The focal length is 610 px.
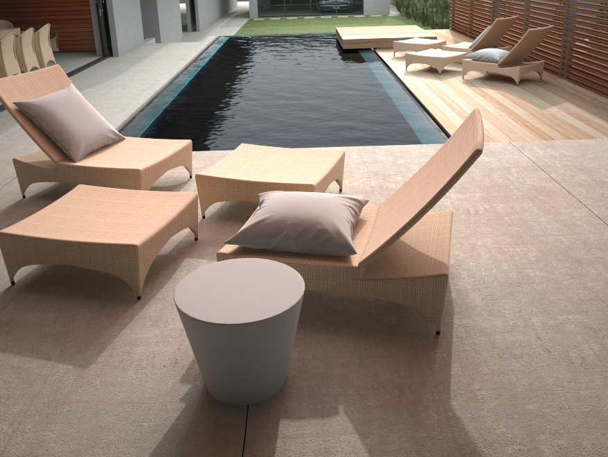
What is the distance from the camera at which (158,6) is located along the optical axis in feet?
54.0

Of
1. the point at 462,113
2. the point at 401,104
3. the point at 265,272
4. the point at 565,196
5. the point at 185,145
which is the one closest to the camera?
the point at 265,272

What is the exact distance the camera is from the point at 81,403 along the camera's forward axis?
232 cm

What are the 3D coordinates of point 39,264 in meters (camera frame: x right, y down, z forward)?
(-1.30, 0.17, 3.05)

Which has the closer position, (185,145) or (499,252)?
(499,252)

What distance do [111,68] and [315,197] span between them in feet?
32.0

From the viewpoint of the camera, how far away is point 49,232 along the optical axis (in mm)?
3049

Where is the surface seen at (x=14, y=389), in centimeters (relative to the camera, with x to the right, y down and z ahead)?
(-110, 61, 241)

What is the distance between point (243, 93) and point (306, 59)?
332 cm

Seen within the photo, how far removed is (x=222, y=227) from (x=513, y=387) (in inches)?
78.2

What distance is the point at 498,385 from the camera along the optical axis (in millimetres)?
2346

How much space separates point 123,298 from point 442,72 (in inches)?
325

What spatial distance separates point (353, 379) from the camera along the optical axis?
2.40 meters

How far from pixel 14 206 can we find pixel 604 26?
297 inches

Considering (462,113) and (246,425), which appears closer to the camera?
(246,425)

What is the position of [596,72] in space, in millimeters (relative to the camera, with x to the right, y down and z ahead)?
(3982, -2114, 8148)

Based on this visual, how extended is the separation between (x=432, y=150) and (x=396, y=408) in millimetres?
3168

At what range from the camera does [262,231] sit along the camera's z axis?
2.73 m

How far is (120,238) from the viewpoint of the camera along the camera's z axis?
2955 mm

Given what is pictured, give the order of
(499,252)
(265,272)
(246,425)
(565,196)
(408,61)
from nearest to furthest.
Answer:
1. (246,425)
2. (265,272)
3. (499,252)
4. (565,196)
5. (408,61)

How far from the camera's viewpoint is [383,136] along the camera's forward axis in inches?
259

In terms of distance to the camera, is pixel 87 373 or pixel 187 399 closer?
pixel 187 399

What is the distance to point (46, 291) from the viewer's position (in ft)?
10.1
